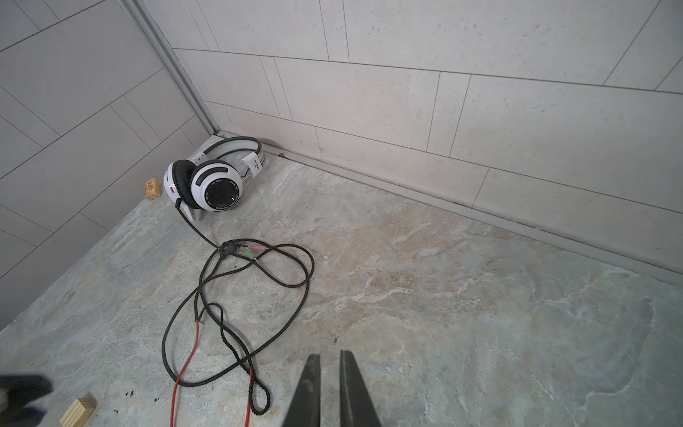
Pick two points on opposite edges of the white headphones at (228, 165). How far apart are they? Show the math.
Physical size ≈ 22.4 cm
Edges: (180, 199), (260, 145)
Size in pixels = √((260 - 180)² + (199 - 145)²) = 97 px
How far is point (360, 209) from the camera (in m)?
0.463
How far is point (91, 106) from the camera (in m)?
0.530
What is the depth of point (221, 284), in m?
0.436
